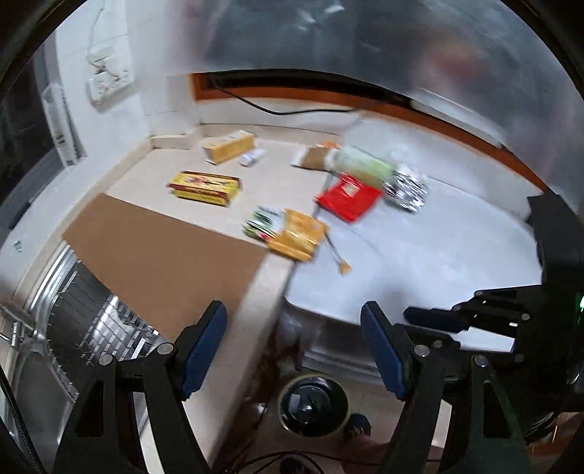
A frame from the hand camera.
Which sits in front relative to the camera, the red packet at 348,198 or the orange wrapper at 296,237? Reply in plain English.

The orange wrapper, by the look of it.

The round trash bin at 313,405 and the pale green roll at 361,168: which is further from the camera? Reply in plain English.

The round trash bin is deeper.

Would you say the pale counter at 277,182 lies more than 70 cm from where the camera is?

Nope

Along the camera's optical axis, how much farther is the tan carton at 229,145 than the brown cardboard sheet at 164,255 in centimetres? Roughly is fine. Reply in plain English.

About 16 cm further away.

